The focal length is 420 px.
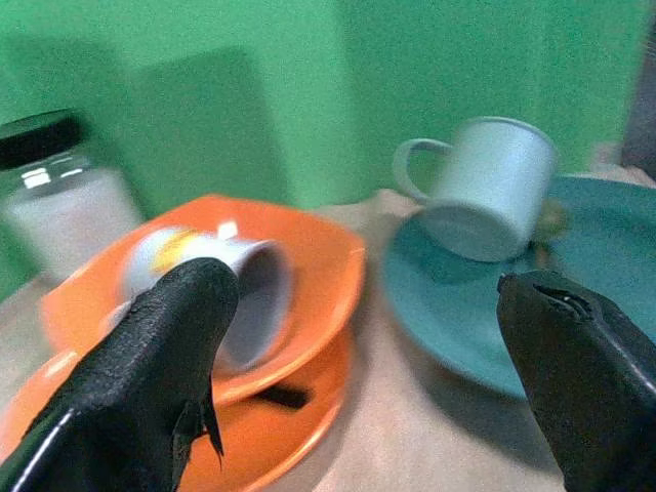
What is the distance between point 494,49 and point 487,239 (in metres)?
0.178

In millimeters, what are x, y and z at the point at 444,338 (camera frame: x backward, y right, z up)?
(-238, 64, -53)

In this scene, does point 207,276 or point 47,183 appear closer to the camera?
point 207,276

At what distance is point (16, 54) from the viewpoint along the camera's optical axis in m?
0.385

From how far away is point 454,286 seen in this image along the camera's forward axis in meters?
0.293

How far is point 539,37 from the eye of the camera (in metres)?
0.343

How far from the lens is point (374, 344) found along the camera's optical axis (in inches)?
10.74

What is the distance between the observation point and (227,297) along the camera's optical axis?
0.313 feet

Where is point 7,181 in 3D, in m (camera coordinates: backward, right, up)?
(-0.356, -0.278, 0.055)

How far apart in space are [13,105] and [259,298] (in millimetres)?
339

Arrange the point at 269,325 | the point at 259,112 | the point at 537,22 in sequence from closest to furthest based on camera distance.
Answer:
the point at 269,325
the point at 537,22
the point at 259,112

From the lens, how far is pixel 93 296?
10.13 inches

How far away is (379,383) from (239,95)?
0.288 m

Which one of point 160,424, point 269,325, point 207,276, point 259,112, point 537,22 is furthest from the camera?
point 259,112

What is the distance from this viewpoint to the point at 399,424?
225 millimetres

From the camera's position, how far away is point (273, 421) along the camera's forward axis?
238 millimetres

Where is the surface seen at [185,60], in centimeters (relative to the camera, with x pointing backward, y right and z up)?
(-37.6, -13.2, 16.8)

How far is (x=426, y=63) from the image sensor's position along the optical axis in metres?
0.362

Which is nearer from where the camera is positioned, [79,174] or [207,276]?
[207,276]

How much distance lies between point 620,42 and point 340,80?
9.14 inches

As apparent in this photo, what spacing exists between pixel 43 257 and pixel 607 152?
21.43 inches

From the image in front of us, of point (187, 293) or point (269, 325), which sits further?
point (269, 325)

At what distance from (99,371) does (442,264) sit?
276mm
